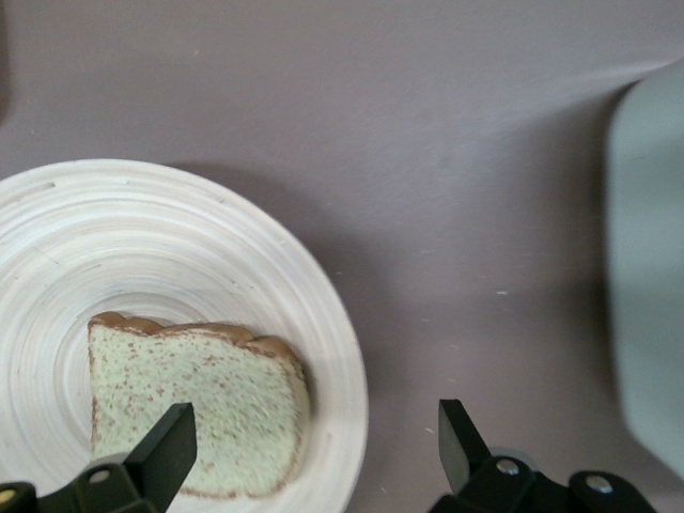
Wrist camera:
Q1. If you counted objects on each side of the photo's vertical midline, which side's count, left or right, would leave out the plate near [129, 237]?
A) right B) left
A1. A

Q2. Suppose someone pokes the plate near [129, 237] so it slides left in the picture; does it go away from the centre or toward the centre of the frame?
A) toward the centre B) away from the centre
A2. B

